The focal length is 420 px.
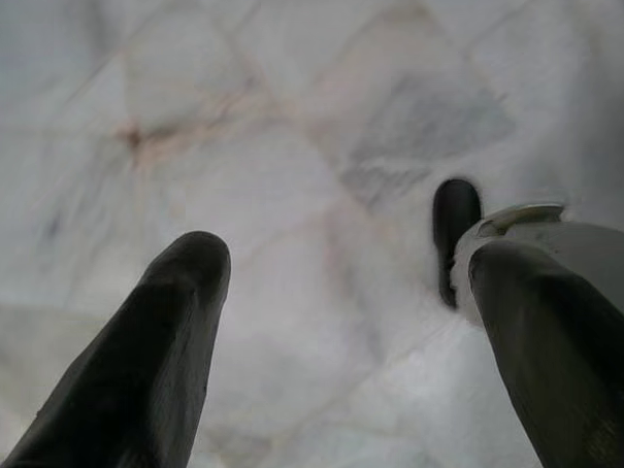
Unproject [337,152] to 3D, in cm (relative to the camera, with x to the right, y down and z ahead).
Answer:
(3.8, -12.2, 62.7)

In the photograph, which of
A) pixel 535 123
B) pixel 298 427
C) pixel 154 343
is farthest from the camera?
pixel 298 427

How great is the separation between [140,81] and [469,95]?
1.633ft

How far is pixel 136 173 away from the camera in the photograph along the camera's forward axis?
0.657 m

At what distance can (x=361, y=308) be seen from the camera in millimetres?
624

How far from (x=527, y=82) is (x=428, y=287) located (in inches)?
12.56

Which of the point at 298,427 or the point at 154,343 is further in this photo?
the point at 298,427

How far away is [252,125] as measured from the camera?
635mm

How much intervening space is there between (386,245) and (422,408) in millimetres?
258

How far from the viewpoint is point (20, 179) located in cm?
71.5

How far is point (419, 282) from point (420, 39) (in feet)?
1.154

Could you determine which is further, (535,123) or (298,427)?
(298,427)

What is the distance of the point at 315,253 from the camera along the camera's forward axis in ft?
2.046

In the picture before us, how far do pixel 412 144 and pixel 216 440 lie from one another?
563 millimetres

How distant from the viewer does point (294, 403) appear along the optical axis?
665 mm

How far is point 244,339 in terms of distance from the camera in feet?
2.123

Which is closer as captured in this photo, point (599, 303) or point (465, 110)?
point (599, 303)

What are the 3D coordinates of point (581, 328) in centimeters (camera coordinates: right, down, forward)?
(4.1, 1.4, 6.3)

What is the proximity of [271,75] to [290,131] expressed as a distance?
0.283 ft

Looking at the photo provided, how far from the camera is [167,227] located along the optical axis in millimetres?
655

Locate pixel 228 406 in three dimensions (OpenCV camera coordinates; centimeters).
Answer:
(-13.6, 28.1, 68.0)

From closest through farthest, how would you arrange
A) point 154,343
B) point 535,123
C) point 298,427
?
point 154,343 → point 535,123 → point 298,427

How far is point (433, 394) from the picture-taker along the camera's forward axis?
0.628 meters
